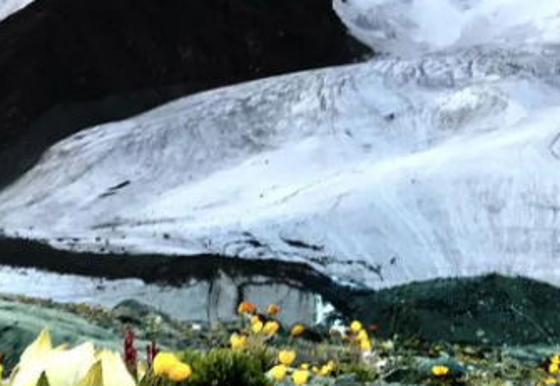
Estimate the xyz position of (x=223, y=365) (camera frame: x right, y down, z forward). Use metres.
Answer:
(-0.32, 0.98, 4.89)

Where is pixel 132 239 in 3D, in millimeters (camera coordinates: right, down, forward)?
(-4133, 1321, 24290)

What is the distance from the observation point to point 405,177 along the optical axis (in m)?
26.9

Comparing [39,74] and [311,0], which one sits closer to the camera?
[39,74]

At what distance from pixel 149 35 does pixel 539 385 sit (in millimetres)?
48285

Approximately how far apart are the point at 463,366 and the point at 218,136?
28.9 meters

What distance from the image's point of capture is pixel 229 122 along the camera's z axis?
36.2m

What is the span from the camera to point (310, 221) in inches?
948

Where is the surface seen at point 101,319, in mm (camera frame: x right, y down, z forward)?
(-2214, 1573, 10634)

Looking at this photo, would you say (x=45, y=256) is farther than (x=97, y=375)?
Yes

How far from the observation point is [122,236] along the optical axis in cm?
2532

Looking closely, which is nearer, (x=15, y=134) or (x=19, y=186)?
(x=19, y=186)

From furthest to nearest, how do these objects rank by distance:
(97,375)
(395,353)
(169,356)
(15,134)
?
1. (15,134)
2. (395,353)
3. (169,356)
4. (97,375)

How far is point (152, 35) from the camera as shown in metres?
52.3

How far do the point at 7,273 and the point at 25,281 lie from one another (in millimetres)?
1216

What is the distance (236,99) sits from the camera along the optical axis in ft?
124

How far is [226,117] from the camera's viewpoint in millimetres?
36490

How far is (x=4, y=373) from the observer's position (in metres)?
5.60

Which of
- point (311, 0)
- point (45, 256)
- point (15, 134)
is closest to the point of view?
point (45, 256)

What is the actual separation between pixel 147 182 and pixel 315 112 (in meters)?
7.67

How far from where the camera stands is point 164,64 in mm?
51529

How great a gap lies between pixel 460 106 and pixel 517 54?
4830mm

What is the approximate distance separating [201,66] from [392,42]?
14.1m
